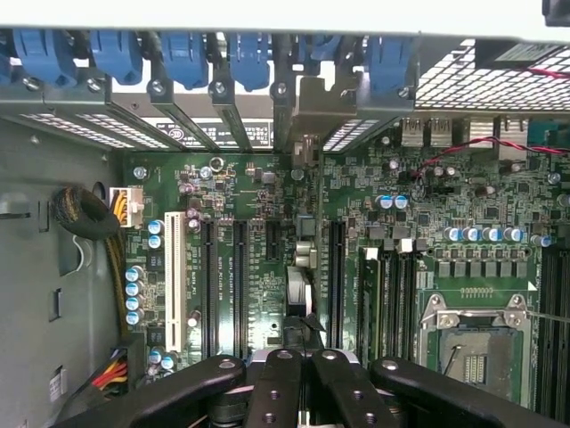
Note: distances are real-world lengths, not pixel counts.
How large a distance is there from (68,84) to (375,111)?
100mm

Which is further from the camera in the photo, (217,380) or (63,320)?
(63,320)

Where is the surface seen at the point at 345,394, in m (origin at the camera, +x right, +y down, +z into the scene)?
(0.015, 0.042, 0.084)

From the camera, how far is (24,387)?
146 mm

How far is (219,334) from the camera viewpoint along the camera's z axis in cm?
22.6

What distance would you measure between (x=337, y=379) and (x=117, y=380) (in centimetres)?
15.9

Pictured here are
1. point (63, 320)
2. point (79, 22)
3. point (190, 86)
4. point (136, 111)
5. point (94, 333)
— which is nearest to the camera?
point (79, 22)

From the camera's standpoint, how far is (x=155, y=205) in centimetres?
22.3

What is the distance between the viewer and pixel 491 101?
6.83 inches

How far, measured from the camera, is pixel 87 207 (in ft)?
0.567

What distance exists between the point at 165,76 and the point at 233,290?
14.7 cm

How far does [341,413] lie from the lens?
0.076 meters

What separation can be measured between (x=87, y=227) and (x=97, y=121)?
0.052m

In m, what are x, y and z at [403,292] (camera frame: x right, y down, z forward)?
(0.078, 0.049, 0.229)

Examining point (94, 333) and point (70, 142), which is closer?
point (70, 142)

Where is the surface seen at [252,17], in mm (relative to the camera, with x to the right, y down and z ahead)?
(-7, -43, 74)

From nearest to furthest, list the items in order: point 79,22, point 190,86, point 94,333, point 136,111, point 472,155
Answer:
1. point 79,22
2. point 190,86
3. point 136,111
4. point 94,333
5. point 472,155

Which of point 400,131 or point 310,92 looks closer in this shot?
point 310,92

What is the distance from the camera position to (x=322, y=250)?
8.89 inches

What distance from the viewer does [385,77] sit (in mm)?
107

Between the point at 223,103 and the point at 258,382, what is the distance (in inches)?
3.43

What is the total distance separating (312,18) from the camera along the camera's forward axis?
0.244 ft

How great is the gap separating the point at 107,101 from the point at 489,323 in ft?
0.828
